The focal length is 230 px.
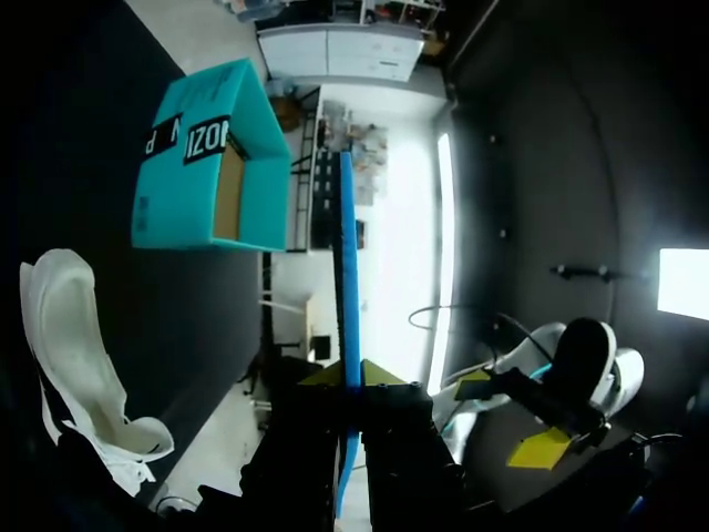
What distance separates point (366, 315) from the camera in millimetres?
3145

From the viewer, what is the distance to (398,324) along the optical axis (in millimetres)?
3207

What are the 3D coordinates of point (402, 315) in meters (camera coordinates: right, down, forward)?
(0.647, 0.598, 3.209)

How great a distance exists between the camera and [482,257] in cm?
290.5

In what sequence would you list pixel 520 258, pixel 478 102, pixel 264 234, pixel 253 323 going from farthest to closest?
pixel 478 102 → pixel 520 258 → pixel 253 323 → pixel 264 234

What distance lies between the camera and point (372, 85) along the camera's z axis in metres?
2.418

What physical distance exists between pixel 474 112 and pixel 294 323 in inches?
168.87

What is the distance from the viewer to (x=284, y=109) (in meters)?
2.371

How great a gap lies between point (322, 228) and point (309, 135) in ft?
5.167

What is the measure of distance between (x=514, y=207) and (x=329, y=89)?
297.2 centimetres

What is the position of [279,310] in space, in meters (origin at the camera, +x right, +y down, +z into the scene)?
(-1.053, 0.522, 3.060)

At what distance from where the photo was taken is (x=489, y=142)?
272.2 cm

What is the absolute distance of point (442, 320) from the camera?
112.28 inches

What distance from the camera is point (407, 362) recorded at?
3256 millimetres

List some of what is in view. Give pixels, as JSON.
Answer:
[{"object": "insole", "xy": [349, 288]}]

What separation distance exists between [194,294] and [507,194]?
3413 millimetres

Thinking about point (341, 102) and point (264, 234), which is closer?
point (264, 234)
